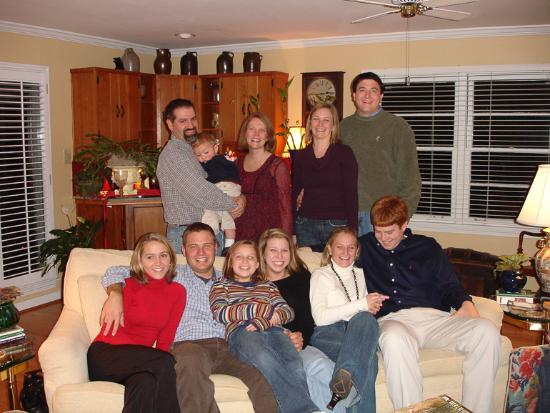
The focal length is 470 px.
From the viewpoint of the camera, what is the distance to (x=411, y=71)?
205 inches

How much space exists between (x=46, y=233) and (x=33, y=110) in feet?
4.27

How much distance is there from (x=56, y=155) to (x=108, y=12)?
1.73m

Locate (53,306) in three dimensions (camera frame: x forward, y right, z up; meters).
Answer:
(4.86, -2.31, -1.05)

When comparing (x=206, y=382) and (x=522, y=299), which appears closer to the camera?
(x=206, y=382)

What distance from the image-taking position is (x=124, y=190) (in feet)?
13.5

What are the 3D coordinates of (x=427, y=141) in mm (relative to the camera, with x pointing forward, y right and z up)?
(5336, 1749, 742)

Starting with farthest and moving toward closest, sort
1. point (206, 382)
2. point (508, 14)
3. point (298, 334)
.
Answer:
point (508, 14) → point (298, 334) → point (206, 382)

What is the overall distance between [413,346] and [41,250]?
393cm

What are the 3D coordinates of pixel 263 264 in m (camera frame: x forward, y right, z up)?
(2.55, -0.06, -0.32)

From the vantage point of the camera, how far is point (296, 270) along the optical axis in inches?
102

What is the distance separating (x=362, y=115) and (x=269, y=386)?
1.75 m

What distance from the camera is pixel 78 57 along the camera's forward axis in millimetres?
5191

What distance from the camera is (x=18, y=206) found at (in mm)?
4746

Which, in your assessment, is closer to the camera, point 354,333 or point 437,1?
point 354,333

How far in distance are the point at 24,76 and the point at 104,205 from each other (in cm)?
177

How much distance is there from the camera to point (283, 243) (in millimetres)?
2535

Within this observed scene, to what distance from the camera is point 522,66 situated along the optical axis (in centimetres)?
479

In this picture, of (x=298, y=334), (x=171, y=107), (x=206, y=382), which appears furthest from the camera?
(x=171, y=107)

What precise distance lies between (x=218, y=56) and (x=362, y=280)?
4.21 meters

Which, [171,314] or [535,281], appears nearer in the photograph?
[171,314]

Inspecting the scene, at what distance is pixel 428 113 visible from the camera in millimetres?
5301

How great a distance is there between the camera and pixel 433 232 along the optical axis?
17.4 ft
